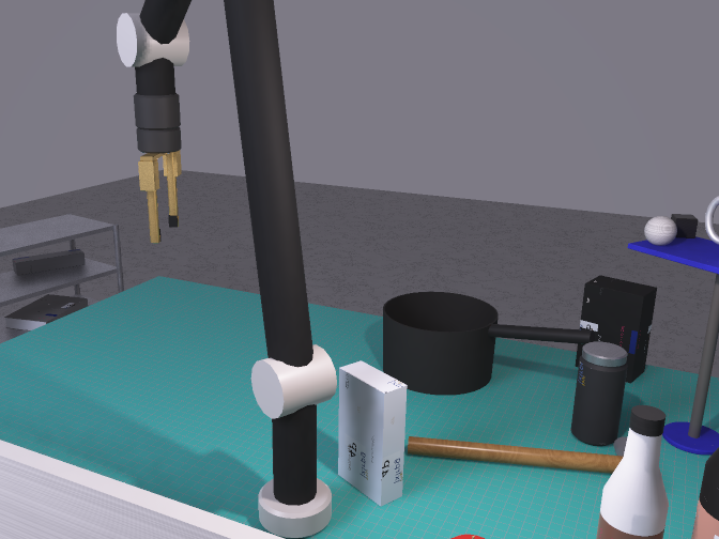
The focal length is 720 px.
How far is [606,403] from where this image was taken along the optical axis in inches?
41.32

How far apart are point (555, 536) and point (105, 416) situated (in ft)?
2.248

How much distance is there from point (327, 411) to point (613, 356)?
0.438m

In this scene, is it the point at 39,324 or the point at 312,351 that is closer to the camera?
the point at 312,351

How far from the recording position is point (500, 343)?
143.1cm

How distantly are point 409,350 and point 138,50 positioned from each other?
2.062 feet

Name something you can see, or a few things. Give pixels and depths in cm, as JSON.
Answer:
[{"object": "bottle", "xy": [637, 482], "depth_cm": 70.1}, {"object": "block", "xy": [685, 225], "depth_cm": 109.8}, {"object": "box", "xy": [620, 318], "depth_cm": 126.3}]

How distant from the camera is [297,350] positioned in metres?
0.810

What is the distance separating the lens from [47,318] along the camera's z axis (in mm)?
1970

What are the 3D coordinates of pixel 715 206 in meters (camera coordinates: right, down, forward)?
(0.478, -0.084, 0.996)

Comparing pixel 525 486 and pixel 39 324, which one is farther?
pixel 39 324

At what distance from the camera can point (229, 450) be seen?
3.398 ft

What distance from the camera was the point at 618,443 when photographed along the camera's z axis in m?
1.045

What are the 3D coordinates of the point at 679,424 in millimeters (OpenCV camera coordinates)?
(490, 237, 1131)

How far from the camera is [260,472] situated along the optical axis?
0.987 metres

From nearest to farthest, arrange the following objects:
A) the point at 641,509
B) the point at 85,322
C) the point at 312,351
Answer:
1. the point at 641,509
2. the point at 312,351
3. the point at 85,322

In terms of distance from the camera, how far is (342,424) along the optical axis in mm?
955

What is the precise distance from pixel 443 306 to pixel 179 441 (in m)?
0.561
